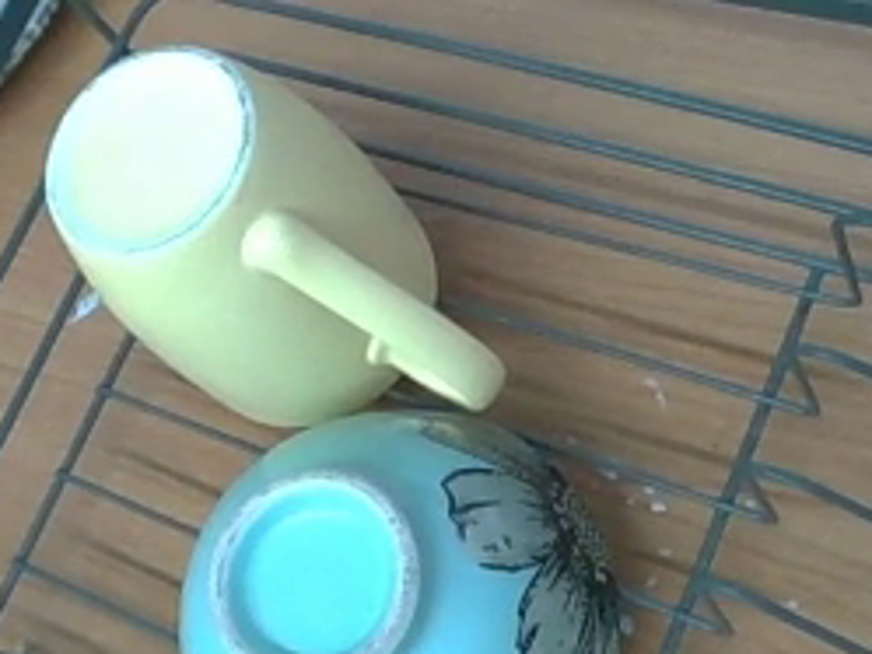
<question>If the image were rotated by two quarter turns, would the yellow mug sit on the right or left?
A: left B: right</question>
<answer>B</answer>
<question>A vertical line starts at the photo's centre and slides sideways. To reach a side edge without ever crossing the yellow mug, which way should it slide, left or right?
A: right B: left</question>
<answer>A</answer>
